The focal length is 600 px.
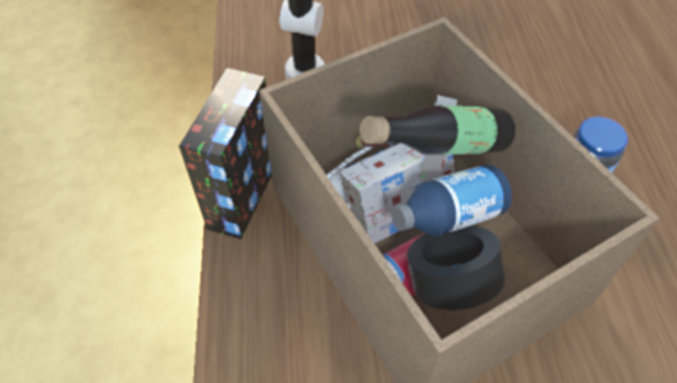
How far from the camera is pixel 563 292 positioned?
684 mm

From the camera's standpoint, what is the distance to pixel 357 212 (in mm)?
860

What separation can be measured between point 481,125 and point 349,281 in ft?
0.840

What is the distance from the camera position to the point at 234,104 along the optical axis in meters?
0.790

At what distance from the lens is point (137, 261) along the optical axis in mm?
1617

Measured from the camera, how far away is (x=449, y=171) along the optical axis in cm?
87.5

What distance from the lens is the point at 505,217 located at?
3.037 ft

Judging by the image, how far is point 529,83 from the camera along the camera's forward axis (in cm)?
109.4

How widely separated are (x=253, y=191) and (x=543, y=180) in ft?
1.360

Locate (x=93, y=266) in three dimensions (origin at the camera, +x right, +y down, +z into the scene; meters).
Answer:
(-0.646, 0.195, 1.610)

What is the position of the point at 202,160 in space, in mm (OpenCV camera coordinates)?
(-173, -39, 763)

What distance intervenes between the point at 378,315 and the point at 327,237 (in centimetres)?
12.5

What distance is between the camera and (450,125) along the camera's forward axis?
0.700 metres

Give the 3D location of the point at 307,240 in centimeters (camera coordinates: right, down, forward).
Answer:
(-4.6, 7.1, 90.2)

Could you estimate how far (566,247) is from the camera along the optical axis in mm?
835
